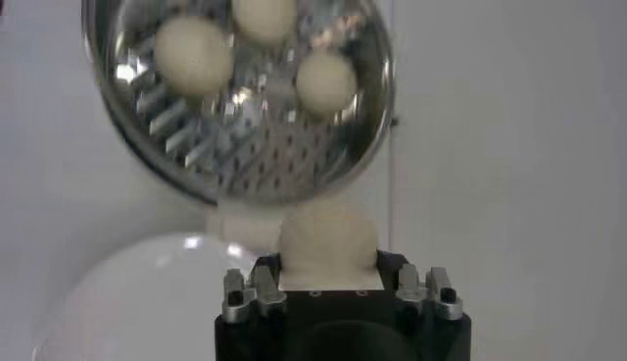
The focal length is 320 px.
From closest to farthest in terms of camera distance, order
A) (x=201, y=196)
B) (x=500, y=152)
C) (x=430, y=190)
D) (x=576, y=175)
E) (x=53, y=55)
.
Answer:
(x=201, y=196) → (x=53, y=55) → (x=430, y=190) → (x=500, y=152) → (x=576, y=175)

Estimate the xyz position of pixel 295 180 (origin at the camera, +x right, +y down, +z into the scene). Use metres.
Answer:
(-0.024, -0.006, 0.369)

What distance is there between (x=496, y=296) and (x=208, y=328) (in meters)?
0.57

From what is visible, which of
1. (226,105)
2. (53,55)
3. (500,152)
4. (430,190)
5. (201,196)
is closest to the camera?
(201,196)

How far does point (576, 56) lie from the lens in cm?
86.4

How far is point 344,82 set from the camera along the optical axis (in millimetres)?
360

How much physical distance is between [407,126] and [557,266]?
50.1cm

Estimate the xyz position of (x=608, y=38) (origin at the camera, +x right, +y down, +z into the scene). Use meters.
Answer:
(0.838, -0.422, 0.917)

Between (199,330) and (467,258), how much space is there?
1.710ft

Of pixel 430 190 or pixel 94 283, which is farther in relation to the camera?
pixel 430 190

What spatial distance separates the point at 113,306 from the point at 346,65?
40.7 centimetres

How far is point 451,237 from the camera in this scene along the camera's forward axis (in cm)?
64.7

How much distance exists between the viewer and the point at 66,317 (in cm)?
37.0

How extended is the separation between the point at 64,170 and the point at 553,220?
3.137 ft

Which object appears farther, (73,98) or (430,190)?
(430,190)

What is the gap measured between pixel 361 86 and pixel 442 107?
369 mm

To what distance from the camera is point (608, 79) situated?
36.03 inches

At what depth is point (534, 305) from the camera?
2.299 feet

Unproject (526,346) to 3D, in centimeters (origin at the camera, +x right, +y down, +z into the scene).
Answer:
(44.7, 34.0, 67.8)

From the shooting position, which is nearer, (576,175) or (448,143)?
(448,143)

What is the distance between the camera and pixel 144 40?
319 millimetres

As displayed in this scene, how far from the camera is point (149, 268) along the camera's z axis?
1.368 feet

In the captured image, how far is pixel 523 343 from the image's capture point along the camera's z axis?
2.220 feet
